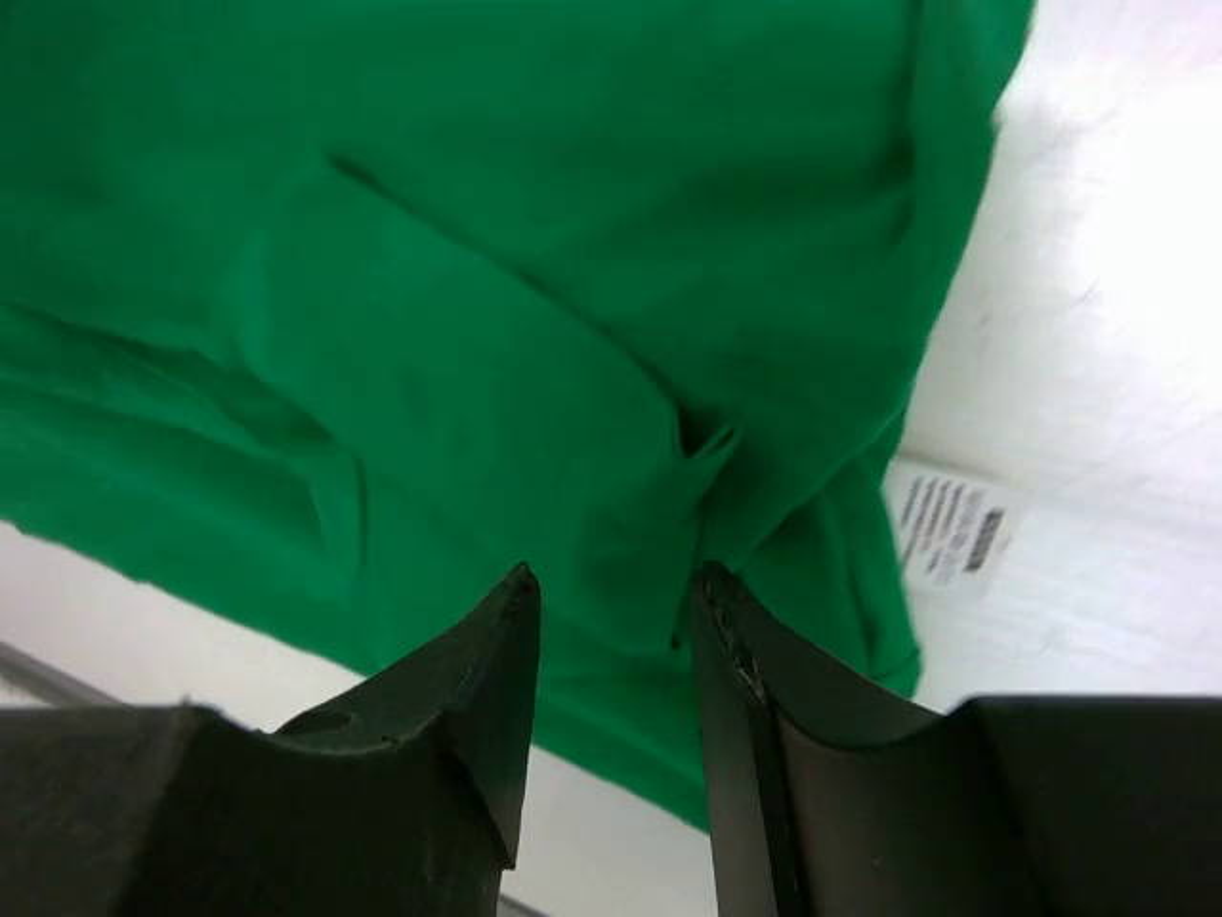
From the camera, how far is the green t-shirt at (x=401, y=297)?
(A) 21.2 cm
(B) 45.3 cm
A
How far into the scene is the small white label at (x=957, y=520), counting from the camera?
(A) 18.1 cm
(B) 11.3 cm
A
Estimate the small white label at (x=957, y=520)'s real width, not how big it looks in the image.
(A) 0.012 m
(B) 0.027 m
B
